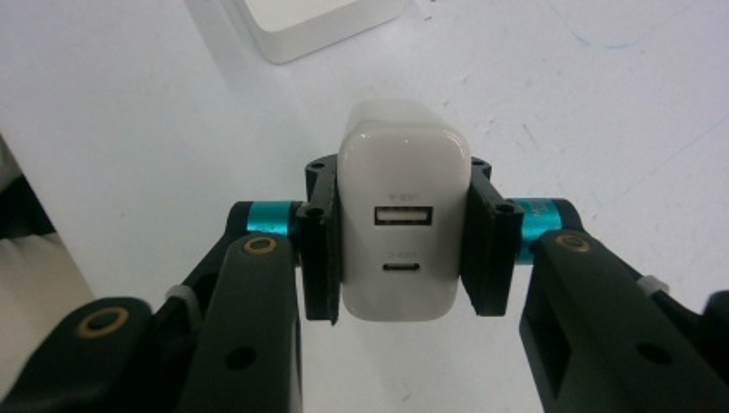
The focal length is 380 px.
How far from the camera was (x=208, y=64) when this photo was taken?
0.199 m

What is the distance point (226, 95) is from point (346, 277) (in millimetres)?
141

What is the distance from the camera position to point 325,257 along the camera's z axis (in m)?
0.083

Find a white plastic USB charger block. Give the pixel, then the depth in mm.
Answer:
[396,226], 97 mm

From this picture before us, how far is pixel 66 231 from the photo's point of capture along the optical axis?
17.9 centimetres

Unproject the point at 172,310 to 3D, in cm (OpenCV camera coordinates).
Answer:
(-3.4, 1.9, 6.6)

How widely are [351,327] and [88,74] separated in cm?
18.7

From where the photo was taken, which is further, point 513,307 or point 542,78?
point 542,78

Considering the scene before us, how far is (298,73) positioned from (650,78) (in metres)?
0.218

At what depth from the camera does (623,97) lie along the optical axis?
0.228 m

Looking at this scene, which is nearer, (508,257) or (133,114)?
(508,257)

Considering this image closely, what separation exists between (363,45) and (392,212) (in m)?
0.149

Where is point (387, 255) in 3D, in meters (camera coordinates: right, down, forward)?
(0.006, 0.013, 0.100)

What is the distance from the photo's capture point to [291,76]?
204mm

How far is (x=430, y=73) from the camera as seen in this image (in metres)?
0.215

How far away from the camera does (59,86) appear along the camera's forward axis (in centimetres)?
18.8

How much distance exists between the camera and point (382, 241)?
0.323 feet

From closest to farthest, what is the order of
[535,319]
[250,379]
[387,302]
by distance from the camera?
[250,379]
[535,319]
[387,302]
